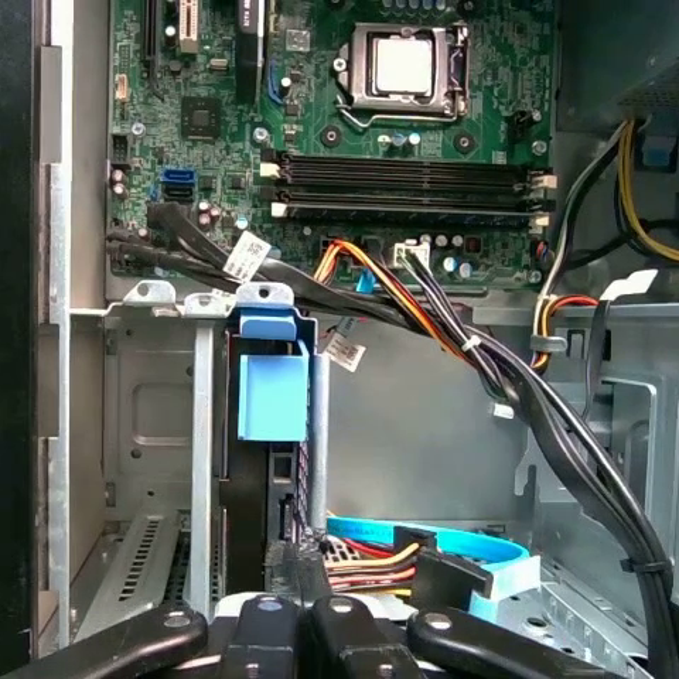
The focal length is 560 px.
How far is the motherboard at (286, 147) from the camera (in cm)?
30.8
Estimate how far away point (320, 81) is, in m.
0.30
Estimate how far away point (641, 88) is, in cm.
26.1
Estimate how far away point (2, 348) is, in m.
0.15
